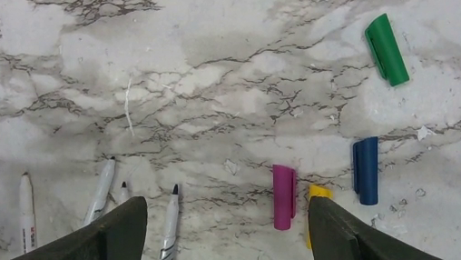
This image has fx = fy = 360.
Operator: Consider two statements: the purple cap seen at <283, 175> is to the right of the blue cap seen at <366, 171>, and the purple cap seen at <283, 175> is to the left of the blue cap seen at <366, 171>. Which statement holds, the first claim or the second claim?
Robot: the second claim
Operator: To carry something from the purple cap seen at <283, 175> over to the blue cap seen at <366, 171>, which direction in the camera image does the arm travel, left or right?
Robot: right
